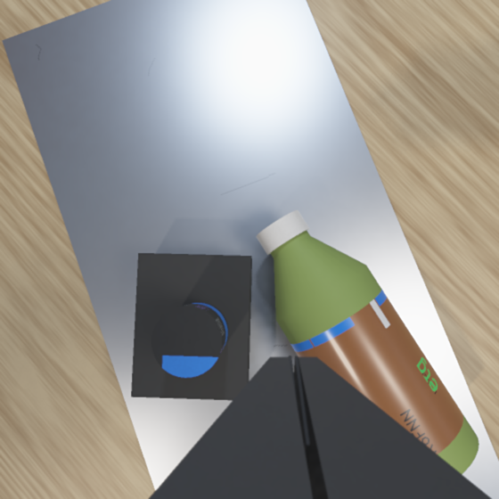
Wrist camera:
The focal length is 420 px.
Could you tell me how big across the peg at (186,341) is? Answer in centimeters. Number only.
3.4
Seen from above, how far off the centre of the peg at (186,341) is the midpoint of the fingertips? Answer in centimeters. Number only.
4.2
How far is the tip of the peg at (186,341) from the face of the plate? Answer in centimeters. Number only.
4.6
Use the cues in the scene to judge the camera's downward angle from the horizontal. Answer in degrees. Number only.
85
